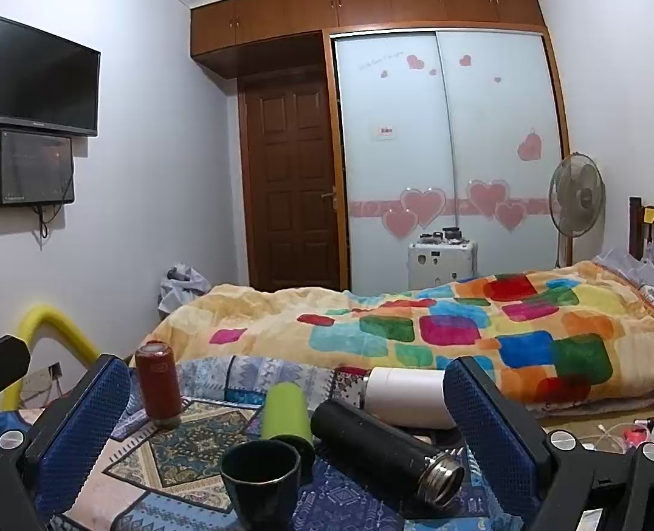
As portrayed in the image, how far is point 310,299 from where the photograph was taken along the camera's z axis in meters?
1.26

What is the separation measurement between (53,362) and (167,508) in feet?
4.36

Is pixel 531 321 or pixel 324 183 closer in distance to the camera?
pixel 531 321

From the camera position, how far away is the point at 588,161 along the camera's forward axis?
1.53 metres

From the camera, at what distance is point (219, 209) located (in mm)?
2856

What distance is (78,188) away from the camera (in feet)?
4.59

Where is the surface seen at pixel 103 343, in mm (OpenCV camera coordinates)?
(-1059, 384, 1543)

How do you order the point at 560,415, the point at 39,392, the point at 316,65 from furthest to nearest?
the point at 316,65 > the point at 39,392 > the point at 560,415

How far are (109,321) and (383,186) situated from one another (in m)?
1.75

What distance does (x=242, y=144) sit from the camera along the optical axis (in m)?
3.02

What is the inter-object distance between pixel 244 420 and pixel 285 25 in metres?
2.49

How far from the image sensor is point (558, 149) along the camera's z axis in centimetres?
199.9

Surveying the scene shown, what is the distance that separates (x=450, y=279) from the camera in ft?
6.25

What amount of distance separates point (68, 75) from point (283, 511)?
1.73 meters

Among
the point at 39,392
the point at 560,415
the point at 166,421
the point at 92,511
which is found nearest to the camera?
the point at 92,511

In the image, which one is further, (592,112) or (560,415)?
(592,112)

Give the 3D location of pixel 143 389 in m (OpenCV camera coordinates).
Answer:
(-0.266, 0.185, 0.486)

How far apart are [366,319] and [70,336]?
123.4 centimetres

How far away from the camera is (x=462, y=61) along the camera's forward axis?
2039 millimetres

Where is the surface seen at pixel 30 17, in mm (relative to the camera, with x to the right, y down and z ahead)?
(-1210, -1057, 941)

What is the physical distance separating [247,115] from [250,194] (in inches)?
27.23

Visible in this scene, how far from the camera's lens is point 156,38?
190.2 cm

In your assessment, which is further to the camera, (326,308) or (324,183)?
(324,183)
